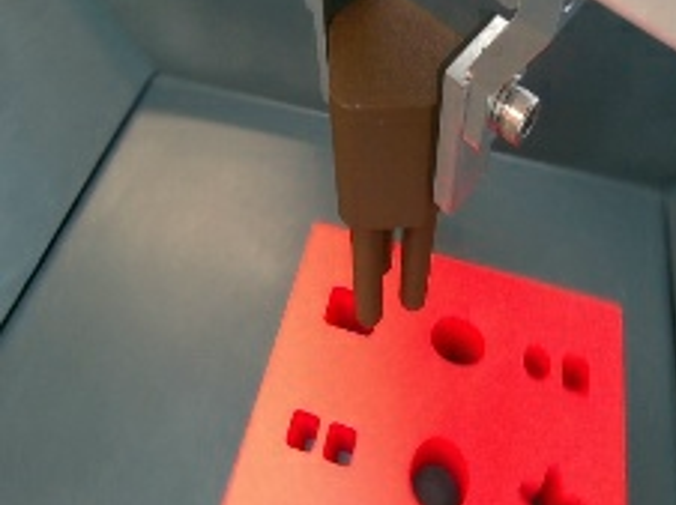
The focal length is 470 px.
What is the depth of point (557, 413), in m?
0.295
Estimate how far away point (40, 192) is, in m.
0.422
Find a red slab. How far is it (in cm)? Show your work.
Pixel: (512, 386)
Edge pixels: (252, 416), (623, 416)
Apparent size = 623 - 252 = 371 px
Real size: about 23.6 cm
Depth = focal length * real size / apparent size = 470 * 23.6 / 371 = 29.9 cm
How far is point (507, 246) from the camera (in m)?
0.409
